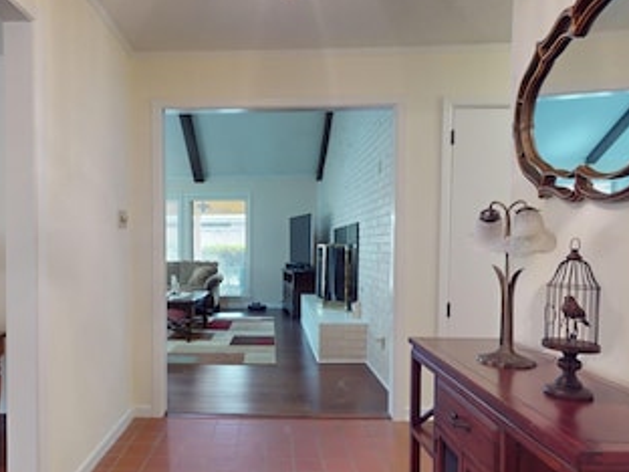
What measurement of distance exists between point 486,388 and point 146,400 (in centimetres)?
262

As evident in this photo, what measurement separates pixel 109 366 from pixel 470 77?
9.72 ft

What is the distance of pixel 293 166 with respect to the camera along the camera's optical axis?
932cm

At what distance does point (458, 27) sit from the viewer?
10.8 feet

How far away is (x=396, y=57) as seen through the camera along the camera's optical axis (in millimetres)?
3583

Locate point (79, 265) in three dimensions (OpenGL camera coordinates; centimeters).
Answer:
(-119, -15, -244)

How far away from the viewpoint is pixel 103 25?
2836 mm

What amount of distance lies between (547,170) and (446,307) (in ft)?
5.72

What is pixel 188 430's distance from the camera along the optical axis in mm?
3155

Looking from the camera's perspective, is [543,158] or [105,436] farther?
[105,436]

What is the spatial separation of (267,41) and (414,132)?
114 centimetres

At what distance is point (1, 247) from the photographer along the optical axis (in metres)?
3.36

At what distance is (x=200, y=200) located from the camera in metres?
9.50

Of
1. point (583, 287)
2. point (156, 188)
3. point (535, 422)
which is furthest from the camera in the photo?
point (156, 188)

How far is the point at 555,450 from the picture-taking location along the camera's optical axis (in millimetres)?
1110

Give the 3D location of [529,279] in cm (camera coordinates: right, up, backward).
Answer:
(82, -18, -215)

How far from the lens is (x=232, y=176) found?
31.2ft

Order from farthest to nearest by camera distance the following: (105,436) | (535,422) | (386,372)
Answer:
(386,372) → (105,436) → (535,422)

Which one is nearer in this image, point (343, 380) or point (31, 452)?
point (31, 452)

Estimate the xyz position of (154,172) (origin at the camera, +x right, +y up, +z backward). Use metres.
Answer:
(-1.12, 0.43, -3.43)

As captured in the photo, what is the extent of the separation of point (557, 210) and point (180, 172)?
8.09 m

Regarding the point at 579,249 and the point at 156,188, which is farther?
the point at 156,188

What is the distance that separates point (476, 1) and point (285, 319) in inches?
235
